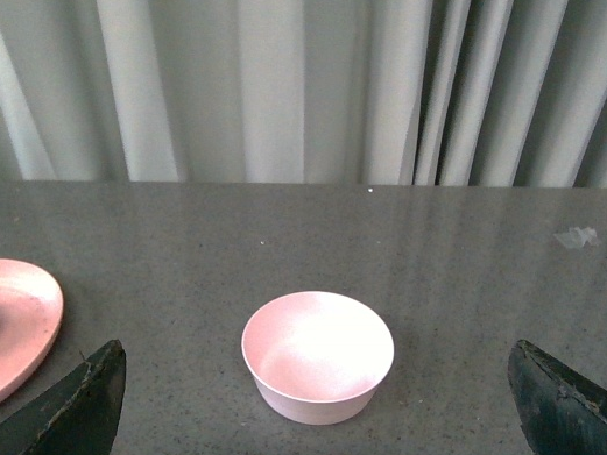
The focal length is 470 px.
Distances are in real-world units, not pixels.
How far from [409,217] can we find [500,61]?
0.236 metres

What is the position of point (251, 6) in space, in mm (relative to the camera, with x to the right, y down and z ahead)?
(-67, -280, 597)

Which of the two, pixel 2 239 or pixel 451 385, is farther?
pixel 2 239

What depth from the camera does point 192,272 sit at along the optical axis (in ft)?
1.684

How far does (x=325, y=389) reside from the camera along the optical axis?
383mm

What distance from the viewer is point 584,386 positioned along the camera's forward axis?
83 millimetres

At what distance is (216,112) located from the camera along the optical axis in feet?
2.250

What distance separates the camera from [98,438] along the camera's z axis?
8.2cm

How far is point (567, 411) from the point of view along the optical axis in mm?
82

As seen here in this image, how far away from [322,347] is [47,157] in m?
0.538

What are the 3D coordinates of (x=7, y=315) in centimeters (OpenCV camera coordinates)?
(-29.2, 8.7, 43.6)

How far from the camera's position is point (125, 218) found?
24.06 inches

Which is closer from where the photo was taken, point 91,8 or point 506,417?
point 506,417

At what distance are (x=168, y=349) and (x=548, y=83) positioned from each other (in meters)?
0.598

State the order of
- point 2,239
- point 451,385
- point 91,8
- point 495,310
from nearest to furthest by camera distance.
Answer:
point 451,385
point 495,310
point 2,239
point 91,8

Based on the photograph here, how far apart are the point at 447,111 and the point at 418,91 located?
6.6 cm

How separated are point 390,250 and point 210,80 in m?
0.348

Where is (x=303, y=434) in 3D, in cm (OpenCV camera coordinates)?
(0.0, 15.8, 34.6)

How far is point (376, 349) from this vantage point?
0.391 metres

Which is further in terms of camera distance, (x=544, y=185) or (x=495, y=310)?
(x=544, y=185)

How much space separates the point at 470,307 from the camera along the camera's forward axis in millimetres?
480

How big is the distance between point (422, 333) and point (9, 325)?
0.396 metres

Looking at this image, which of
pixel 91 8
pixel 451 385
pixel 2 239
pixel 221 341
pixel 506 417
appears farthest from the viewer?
pixel 91 8
